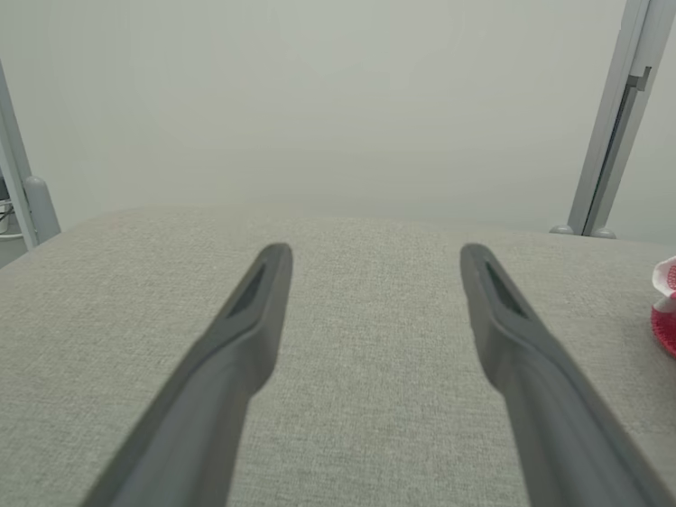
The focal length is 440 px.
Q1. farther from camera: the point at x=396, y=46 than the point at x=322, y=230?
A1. yes

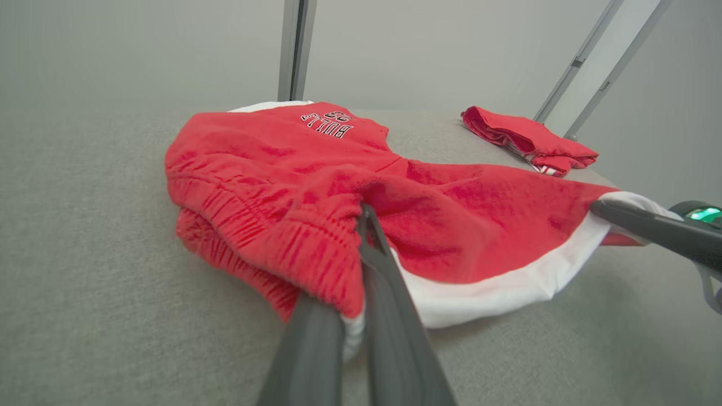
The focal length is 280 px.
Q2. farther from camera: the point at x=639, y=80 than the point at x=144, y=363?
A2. yes

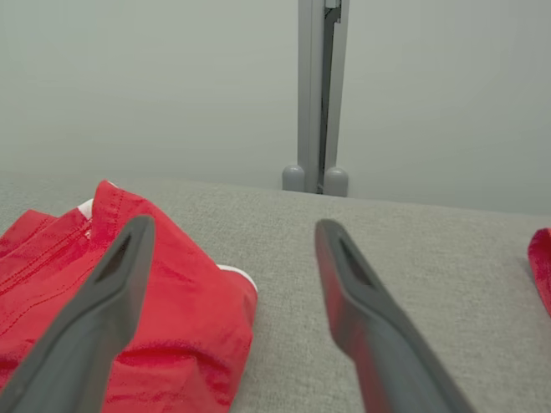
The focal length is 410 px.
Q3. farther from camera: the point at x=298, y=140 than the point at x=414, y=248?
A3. yes

